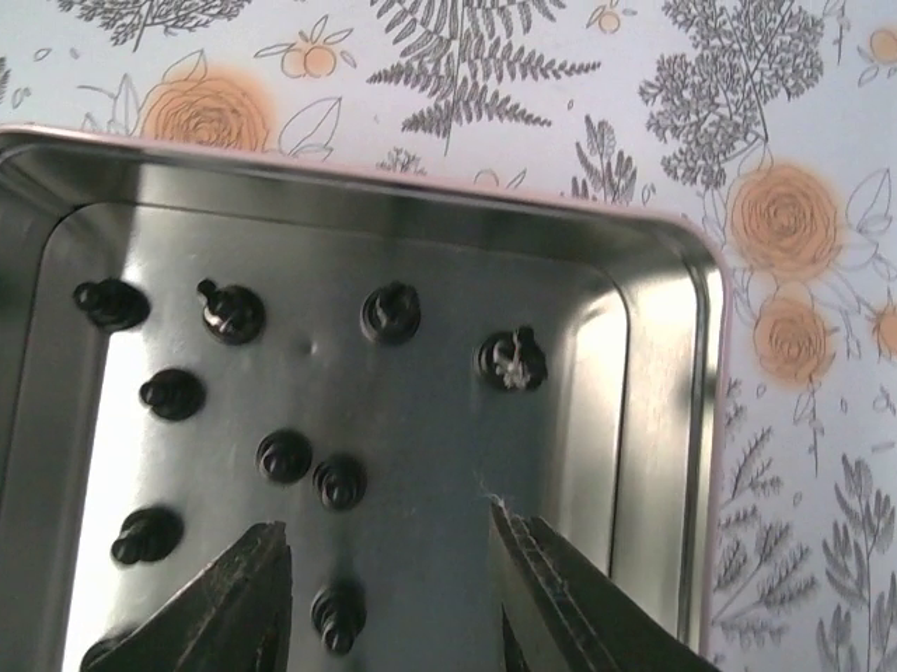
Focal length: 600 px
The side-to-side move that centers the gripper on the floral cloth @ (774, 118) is 12.7 centimetres to the right.
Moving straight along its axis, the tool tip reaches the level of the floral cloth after 15.2 centimetres.
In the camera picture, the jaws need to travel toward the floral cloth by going up.
